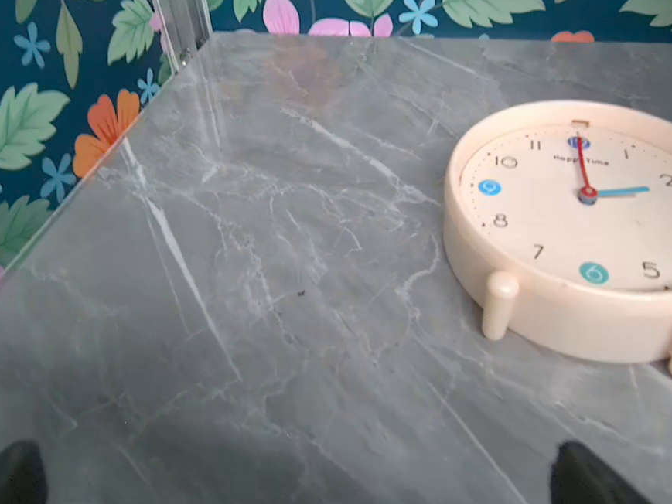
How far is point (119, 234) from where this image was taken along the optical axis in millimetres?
297

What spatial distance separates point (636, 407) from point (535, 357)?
0.120 ft

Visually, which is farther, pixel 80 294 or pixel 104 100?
pixel 104 100

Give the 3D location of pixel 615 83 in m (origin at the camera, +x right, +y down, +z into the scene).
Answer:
(0.189, -0.110, 0.354)

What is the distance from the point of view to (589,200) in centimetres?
23.5

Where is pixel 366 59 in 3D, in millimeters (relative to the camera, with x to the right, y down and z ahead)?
(24, -147, 406)

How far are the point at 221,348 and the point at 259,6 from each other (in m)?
0.340

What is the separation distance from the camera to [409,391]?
0.219m

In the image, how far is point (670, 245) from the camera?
0.715 feet

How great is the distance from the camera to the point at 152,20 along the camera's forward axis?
43.1 centimetres

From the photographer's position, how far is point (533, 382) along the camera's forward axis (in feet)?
0.718

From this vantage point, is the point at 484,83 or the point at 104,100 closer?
the point at 484,83

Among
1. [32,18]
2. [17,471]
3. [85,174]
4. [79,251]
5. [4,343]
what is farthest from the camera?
[85,174]

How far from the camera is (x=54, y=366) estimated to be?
0.787 ft

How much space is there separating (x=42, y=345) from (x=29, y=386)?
20mm

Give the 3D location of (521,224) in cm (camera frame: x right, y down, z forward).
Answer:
(7.9, -1.2, 22.9)

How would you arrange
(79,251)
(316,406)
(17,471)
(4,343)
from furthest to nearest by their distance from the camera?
(79,251) > (4,343) > (316,406) > (17,471)

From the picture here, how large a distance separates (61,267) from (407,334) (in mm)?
191

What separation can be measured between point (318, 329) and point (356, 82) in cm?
21.4

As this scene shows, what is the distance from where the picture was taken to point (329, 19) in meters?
0.454

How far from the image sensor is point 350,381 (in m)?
0.224

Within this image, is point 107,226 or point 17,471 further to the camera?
point 107,226

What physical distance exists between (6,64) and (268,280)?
224 mm
